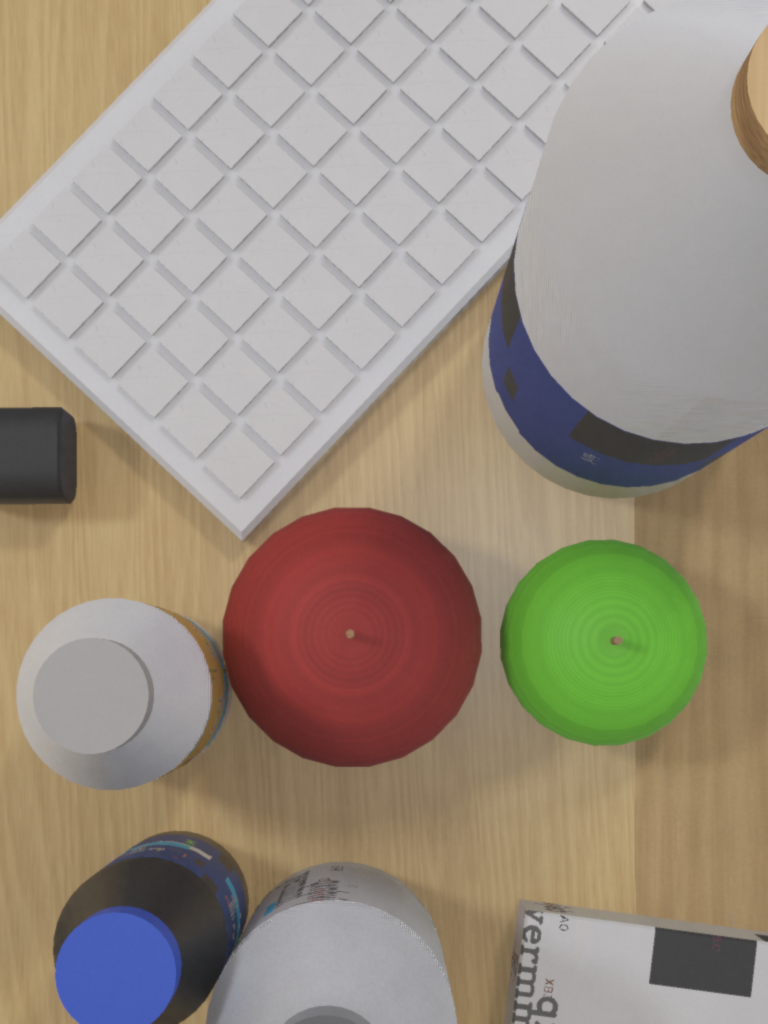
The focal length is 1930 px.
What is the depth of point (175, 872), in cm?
52.4
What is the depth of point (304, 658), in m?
0.56
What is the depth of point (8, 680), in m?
0.63
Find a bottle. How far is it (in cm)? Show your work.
Location: (121, 693)
Edges: (99, 600), (145, 782)
Apparent span = sqrt((145 - 99)**2 + (782 - 600)**2) = 188 px
True span ~ 5.2 cm
Distance from the camera = focal length * true span / apparent span = 1930 * 5.2 / 188 = 53.4 cm
